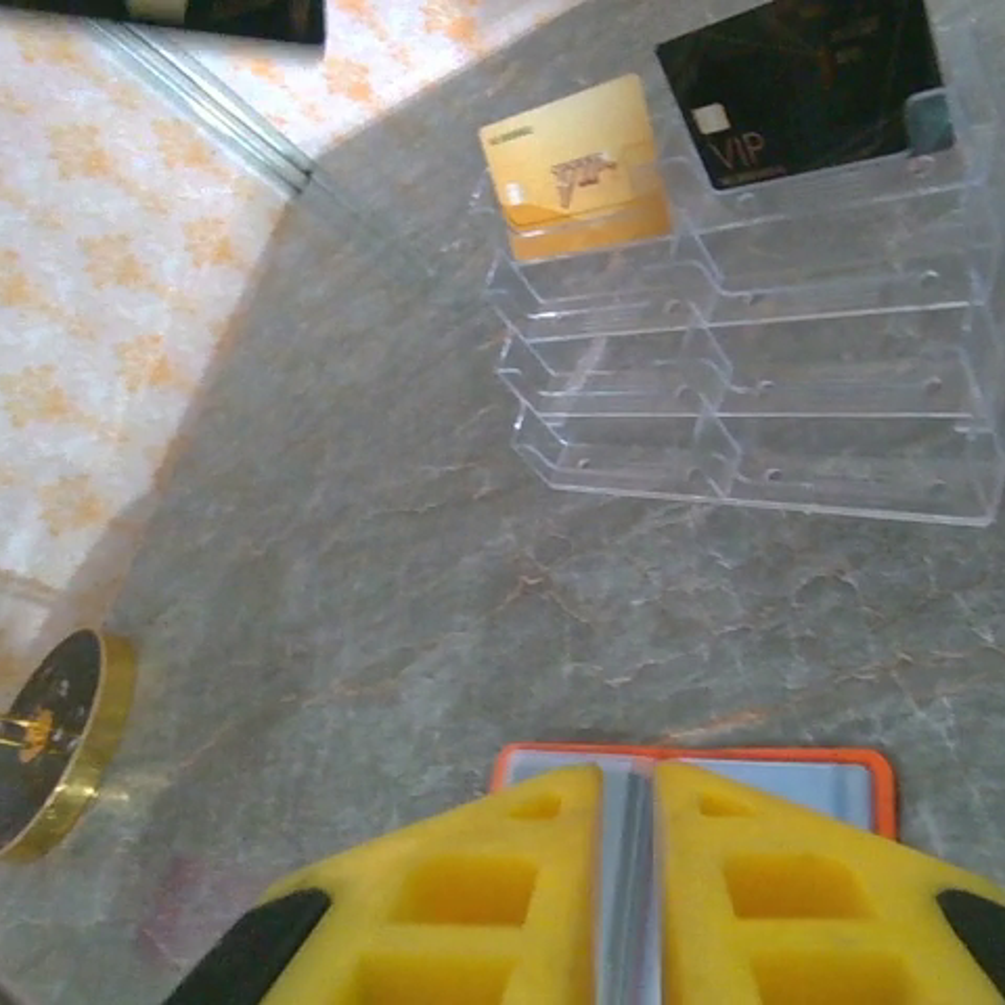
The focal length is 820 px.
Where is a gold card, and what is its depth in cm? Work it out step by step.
Location: (570, 158)
Edges: (557, 101), (594, 217)
Size in the image = √((594 - 557)² + (217 - 101)²) = 122 px
Real size ≈ 4.3 cm
Depth = focal length × real size / size in the image = 820 × 4.3 / 122 = 28.9 cm
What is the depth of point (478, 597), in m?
0.377
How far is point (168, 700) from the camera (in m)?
0.507
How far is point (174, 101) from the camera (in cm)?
77.3
